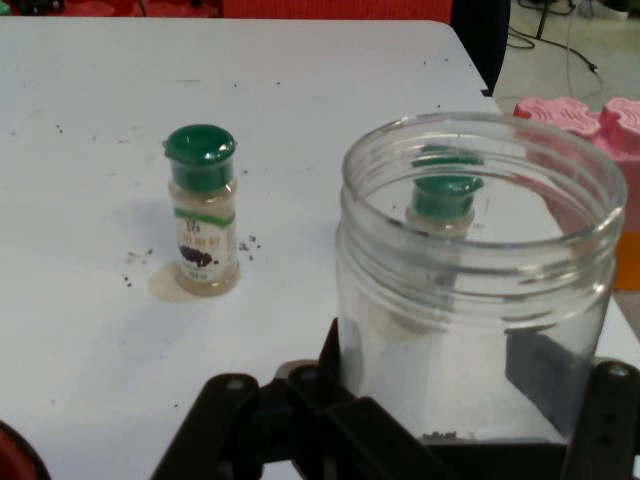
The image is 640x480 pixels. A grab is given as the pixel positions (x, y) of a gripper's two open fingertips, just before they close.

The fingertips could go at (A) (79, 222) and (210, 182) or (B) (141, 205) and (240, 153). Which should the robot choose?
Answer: B

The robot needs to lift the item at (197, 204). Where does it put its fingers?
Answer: [[148, 190], [256, 179]]

